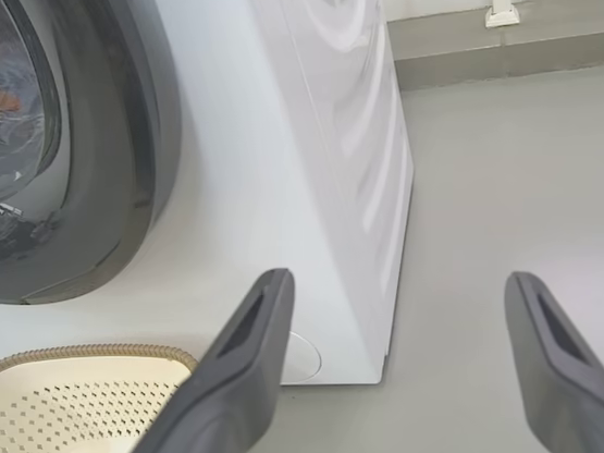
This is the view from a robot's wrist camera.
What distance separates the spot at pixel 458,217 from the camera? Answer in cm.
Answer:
approximately 75.4 cm
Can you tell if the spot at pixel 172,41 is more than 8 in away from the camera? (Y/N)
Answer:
Y
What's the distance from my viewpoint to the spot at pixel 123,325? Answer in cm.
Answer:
approximately 57.9 cm
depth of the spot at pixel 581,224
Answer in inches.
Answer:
approximately 26.1 in
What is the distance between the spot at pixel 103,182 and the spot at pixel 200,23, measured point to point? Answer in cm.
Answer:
approximately 13.5 cm
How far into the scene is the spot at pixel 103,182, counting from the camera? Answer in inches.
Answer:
approximately 15.7 in
